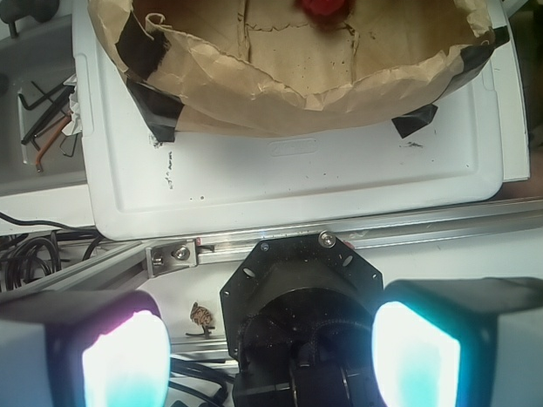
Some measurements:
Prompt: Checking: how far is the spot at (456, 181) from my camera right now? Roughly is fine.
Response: 29 centimetres

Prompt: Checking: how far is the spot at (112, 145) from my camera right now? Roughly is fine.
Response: 29 centimetres

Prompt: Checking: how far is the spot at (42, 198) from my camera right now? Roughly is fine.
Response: 29 centimetres

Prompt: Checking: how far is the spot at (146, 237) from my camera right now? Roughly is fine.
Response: 28 centimetres

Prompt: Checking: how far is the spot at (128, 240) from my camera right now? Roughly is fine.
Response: 28 centimetres

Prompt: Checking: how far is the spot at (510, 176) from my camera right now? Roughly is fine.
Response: 29 centimetres

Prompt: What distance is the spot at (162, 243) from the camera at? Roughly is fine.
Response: 28 centimetres

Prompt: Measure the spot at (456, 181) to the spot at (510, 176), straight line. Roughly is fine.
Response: 6 centimetres

